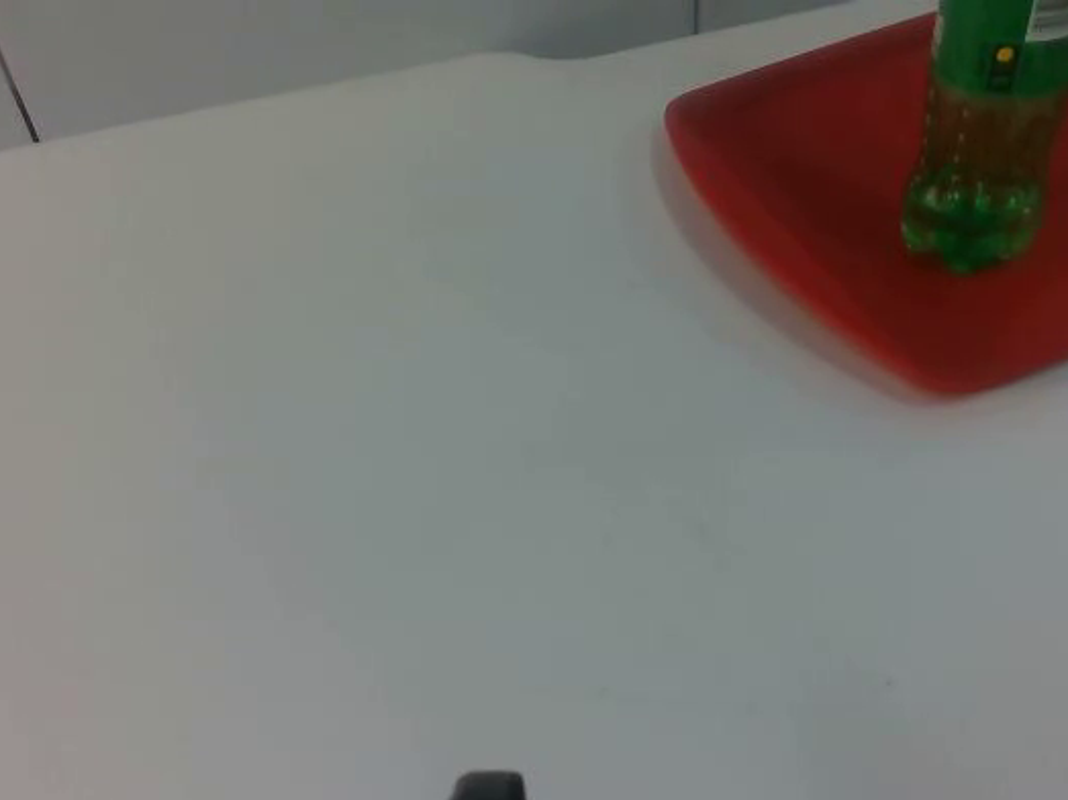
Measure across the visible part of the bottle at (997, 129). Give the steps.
Actual size: about 5.3 cm
Opposite edges: (928, 114), (1052, 141)
Size in the image = sqrt((1052 - 928)^2 + (141 - 114)^2) = 127 px
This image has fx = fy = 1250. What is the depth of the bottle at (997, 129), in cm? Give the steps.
Depth = focal length * actual size / size in the image = 1250 * 5.3 / 127 = 52.2 cm
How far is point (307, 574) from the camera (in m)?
0.49
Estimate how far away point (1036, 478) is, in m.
0.51
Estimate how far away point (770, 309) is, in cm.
58.4
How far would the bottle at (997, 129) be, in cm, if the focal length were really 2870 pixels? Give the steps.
Depth = focal length * actual size / size in the image = 2870 * 5.3 / 127 = 119.8 cm
